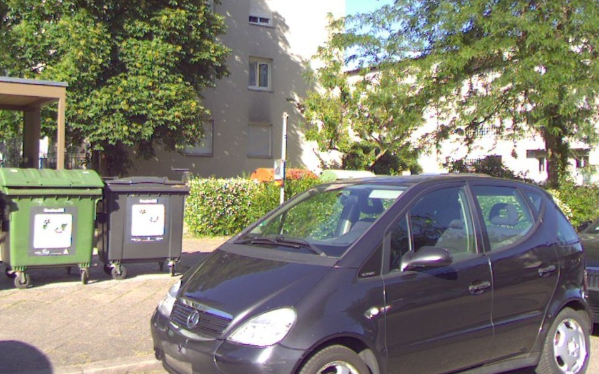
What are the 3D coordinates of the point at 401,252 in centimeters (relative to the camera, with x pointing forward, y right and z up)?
(410, 63, -40)

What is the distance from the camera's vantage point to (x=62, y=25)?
54.9 feet

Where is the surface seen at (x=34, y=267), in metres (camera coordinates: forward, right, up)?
(8.06, -3.65, -1.08)

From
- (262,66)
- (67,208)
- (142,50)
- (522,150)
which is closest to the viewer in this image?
(67,208)

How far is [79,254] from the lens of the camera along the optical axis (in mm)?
7508

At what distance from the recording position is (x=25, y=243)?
7.13 meters

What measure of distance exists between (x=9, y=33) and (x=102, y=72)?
2.92 meters

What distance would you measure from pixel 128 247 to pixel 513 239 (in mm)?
5014

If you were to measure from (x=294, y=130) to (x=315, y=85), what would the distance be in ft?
7.59

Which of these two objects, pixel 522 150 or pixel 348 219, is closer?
pixel 348 219

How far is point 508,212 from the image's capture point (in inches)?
207

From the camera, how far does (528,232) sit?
4991 millimetres

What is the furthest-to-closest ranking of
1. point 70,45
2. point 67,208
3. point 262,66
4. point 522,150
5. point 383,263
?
point 522,150 > point 262,66 > point 70,45 > point 67,208 > point 383,263

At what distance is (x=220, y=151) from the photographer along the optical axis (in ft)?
83.9

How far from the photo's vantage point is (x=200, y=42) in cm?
1925

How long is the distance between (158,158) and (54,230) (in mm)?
16855

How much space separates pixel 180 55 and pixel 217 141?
5.99 metres

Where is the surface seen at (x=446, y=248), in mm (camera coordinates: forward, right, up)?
(4653, 1030, -419)

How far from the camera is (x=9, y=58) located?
56.4 feet

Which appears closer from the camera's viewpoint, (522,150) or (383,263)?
(383,263)

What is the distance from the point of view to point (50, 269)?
810 centimetres

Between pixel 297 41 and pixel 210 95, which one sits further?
pixel 297 41

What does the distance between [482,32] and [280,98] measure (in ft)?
42.6
